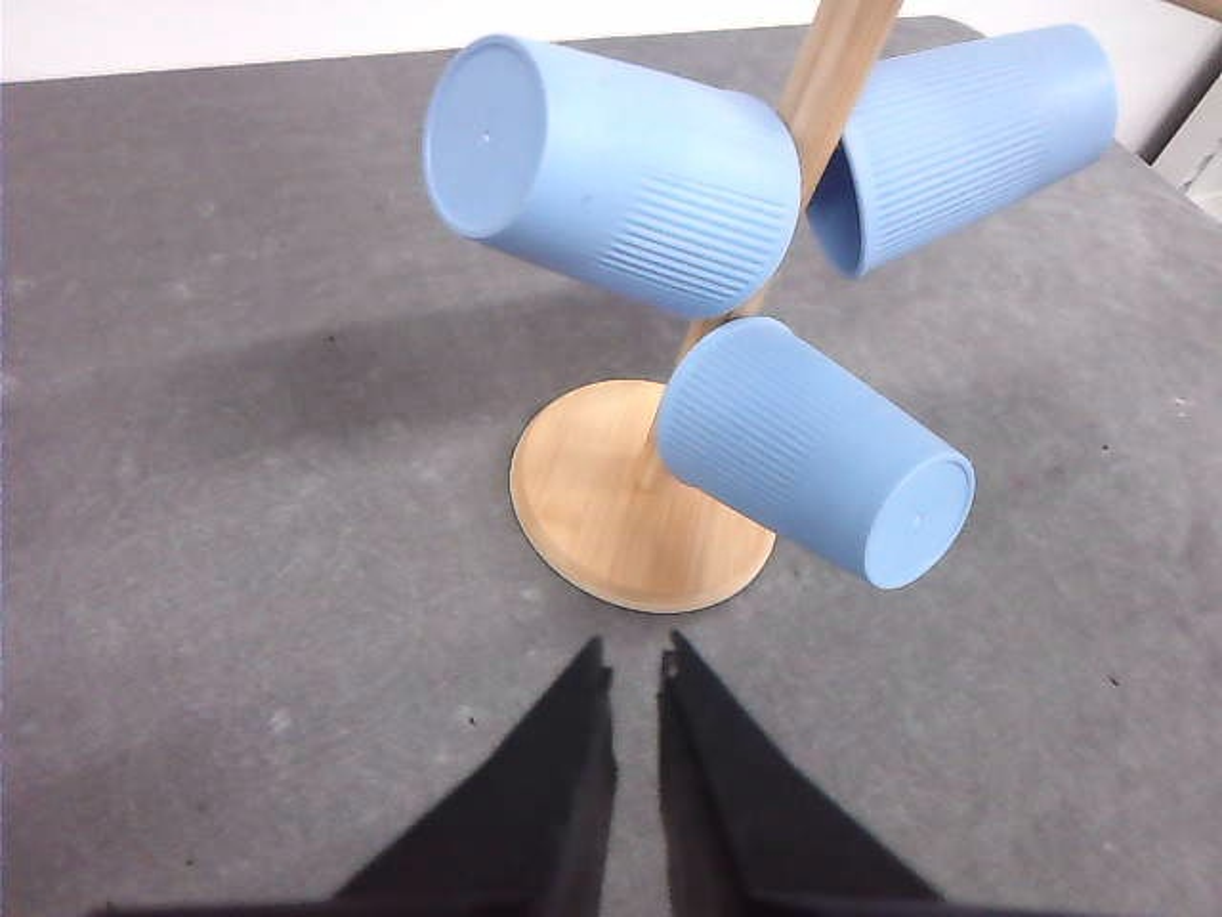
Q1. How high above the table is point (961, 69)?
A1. 0.247 meters

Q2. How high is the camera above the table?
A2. 0.386 meters

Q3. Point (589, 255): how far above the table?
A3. 0.216 meters

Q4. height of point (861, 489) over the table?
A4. 0.168 meters

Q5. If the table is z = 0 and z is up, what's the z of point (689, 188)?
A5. 0.234 meters

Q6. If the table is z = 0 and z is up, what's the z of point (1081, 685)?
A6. 0.000 meters

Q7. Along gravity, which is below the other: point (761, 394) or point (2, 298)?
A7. point (2, 298)

